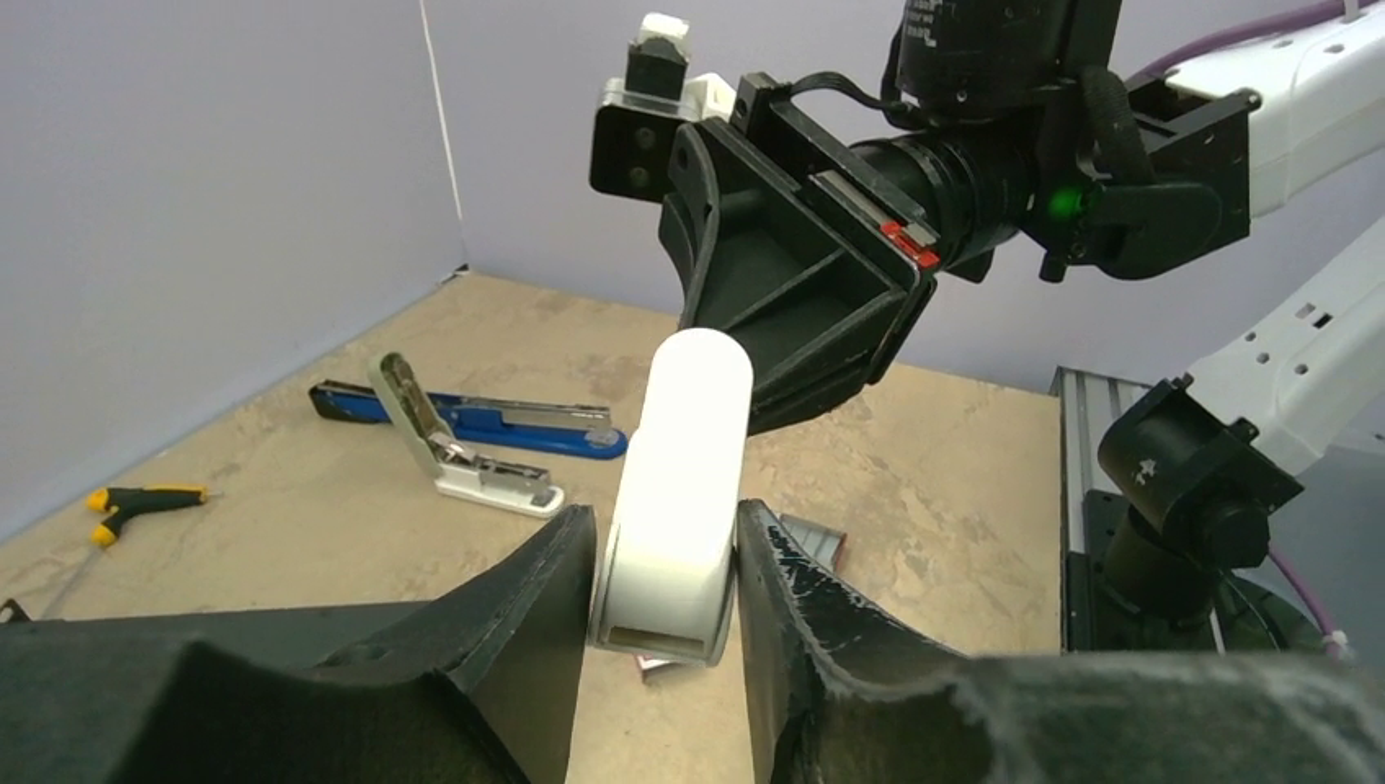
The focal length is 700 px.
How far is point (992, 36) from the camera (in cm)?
23.5
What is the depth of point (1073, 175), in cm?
26.3
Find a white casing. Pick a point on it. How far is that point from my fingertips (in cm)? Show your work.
Where the fingertips would meet: at (666, 517), depth: about 14.8 cm
White casing: at (660, 608), depth: about 12.6 cm
Forward = object depth - fingertip depth = 12.6 - 14.8 = -2.2 cm
Right of the fingertips: about 0.0 cm
Down from the fingertips: about 1.3 cm
Total distance = sqrt(forward^2 + right^2 + down^2) = sqrt((-2.2)^2 + 0.0^2 + 1.3^2) = 2.6 cm
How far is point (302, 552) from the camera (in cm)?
49.5
